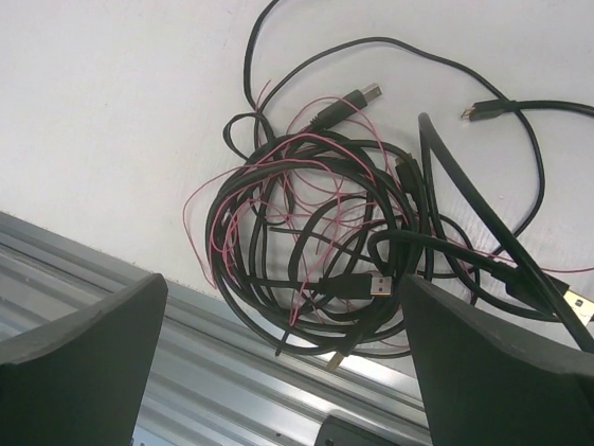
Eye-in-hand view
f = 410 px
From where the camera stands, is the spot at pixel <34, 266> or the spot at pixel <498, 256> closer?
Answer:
The spot at pixel <498, 256>
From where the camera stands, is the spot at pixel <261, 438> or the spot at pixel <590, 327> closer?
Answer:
The spot at pixel <590, 327>
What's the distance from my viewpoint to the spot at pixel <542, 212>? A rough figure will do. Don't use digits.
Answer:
Twenty-seven centimetres
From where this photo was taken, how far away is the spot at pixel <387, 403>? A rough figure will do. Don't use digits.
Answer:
Thirty centimetres
